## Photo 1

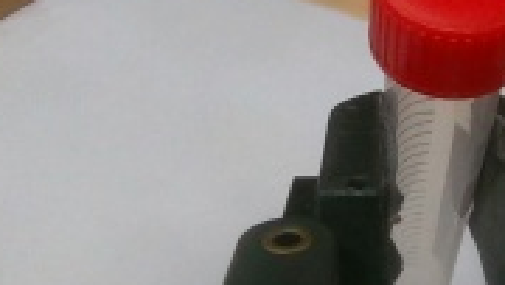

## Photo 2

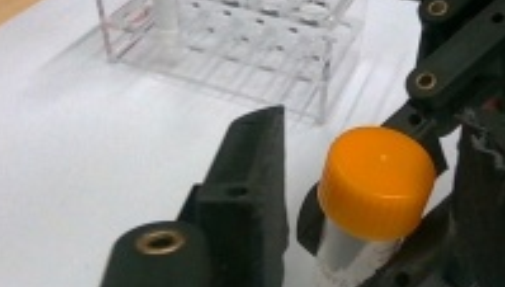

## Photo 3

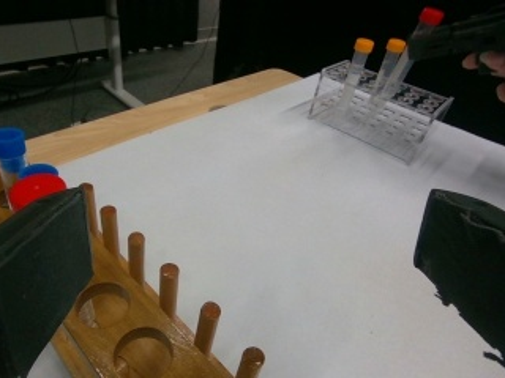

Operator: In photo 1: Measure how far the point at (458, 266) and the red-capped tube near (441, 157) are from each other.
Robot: 20.3cm
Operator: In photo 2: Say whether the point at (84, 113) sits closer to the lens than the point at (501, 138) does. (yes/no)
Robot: no
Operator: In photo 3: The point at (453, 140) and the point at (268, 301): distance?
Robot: 42.6cm
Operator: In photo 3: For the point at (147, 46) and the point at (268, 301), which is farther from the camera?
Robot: the point at (147, 46)
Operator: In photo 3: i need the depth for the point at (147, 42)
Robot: 232.6cm
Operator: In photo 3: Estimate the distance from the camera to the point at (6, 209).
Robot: 17.4cm
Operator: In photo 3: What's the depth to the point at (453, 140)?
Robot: 53.6cm
